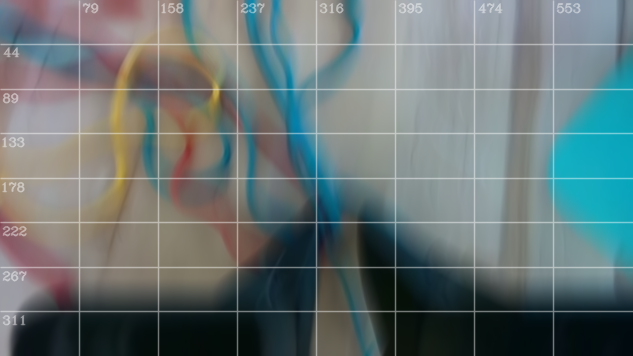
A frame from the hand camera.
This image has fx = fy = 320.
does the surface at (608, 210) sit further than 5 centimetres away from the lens Yes.
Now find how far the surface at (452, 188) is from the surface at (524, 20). 7.7 centimetres.
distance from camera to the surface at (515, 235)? 11.5 centimetres.
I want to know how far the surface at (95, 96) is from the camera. 11.2 centimetres.
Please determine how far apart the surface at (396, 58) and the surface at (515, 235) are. 7.9 centimetres.
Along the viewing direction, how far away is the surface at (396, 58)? 12.2 centimetres.
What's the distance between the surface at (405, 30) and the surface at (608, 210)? 10.2 centimetres.
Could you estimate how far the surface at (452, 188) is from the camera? 11.7 centimetres.
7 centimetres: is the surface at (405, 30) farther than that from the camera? Yes.
